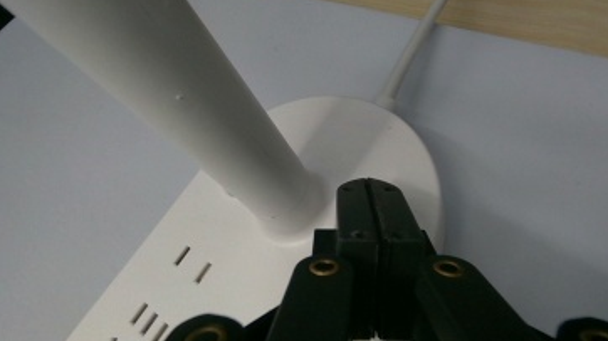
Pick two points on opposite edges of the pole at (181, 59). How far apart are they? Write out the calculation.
Real size ≈ 2.1 cm
Endpoints: (136, 112), (207, 30)
Size in the image = √((207 - 136)² + (112 - 30)²) = 108 px
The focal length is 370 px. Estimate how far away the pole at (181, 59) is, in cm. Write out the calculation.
Distance = focal length × real size / size in the image = 370 × 2.1 / 108 = 7.2 cm
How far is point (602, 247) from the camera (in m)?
0.121
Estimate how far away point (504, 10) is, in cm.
20.4
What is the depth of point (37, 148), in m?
0.252
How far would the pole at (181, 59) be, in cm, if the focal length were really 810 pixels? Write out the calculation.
Distance = focal length × real size / size in the image = 810 × 2.1 / 108 = 15.8 cm
